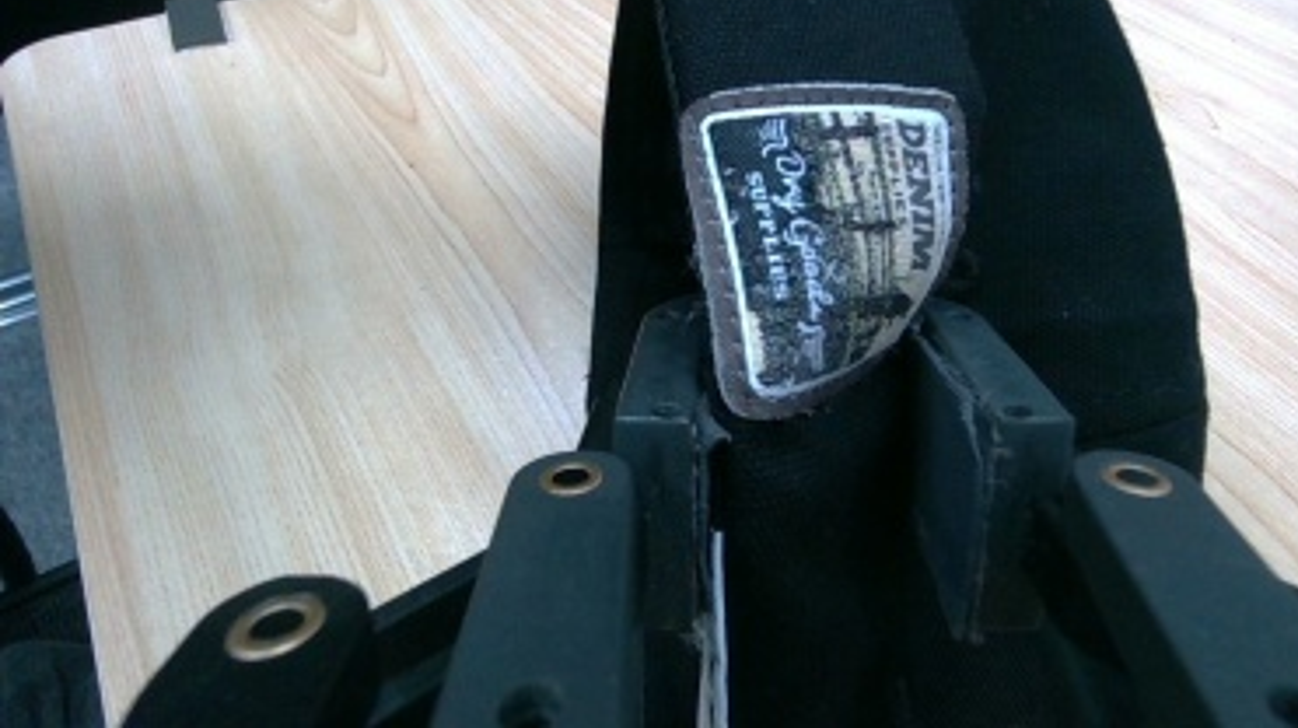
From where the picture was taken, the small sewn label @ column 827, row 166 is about 3.4 inches away.
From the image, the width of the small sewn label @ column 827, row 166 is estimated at 1.2 inches.
